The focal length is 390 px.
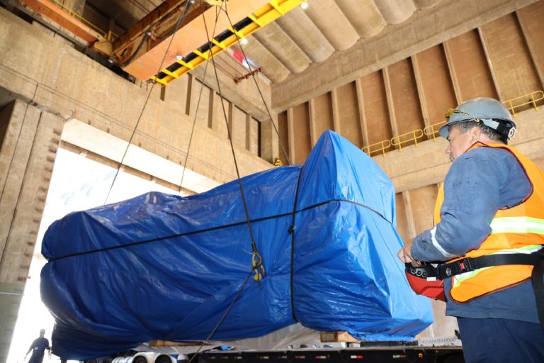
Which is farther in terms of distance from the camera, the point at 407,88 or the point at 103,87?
the point at 407,88

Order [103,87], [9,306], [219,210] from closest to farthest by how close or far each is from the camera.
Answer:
[219,210] < [9,306] < [103,87]

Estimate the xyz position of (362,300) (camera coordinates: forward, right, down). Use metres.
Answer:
(2.97, 0.68, 0.90)

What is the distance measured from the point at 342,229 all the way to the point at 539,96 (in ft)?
31.8

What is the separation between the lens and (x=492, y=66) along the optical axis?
10820 millimetres

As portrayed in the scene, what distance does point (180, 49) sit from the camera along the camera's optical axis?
352 inches

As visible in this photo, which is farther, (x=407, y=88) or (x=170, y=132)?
(x=407, y=88)

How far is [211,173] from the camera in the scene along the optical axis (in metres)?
10.7

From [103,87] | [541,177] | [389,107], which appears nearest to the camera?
[541,177]

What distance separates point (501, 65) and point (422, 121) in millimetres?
2476

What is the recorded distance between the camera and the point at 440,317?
10.2 meters

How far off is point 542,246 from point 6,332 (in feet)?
23.2

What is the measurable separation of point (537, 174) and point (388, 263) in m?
1.58

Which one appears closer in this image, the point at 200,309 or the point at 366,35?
the point at 200,309

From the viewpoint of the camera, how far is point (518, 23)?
35.3ft

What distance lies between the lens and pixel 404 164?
11359mm

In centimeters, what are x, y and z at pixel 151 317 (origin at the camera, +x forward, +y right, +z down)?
(372, -114, 128)

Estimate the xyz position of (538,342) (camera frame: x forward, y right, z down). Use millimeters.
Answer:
(1517, 1030, 620)

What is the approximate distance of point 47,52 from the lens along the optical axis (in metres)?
7.88

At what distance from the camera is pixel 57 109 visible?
7.71 m

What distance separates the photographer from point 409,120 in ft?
39.5

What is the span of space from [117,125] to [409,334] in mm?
7401

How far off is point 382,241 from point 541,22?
1056 centimetres
